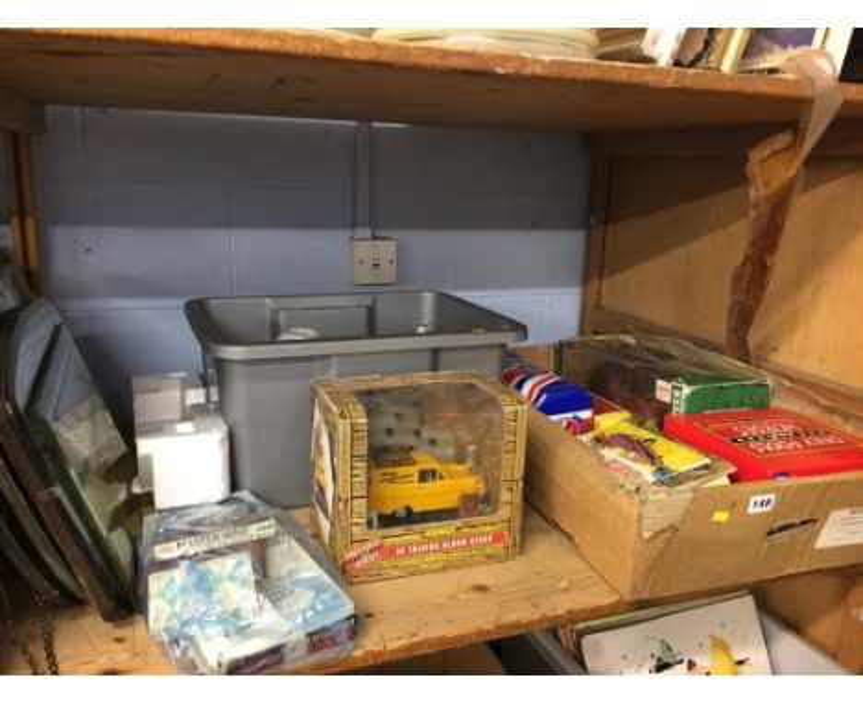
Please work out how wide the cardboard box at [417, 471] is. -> Probably around 21.0cm.
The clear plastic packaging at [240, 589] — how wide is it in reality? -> Around 16.6cm across.
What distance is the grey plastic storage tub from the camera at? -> 116.7cm, roughly.
